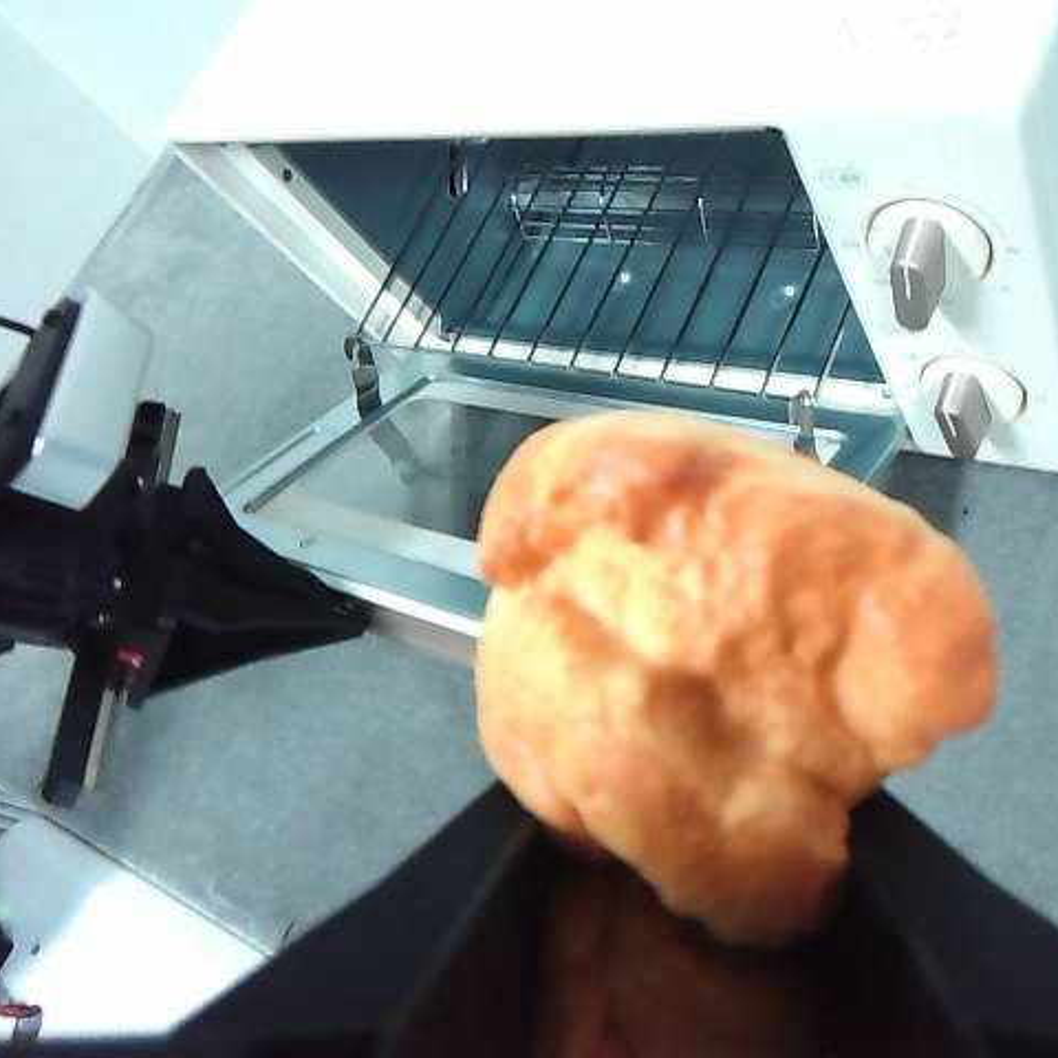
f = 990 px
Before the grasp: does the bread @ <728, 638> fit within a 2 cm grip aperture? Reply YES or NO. NO.
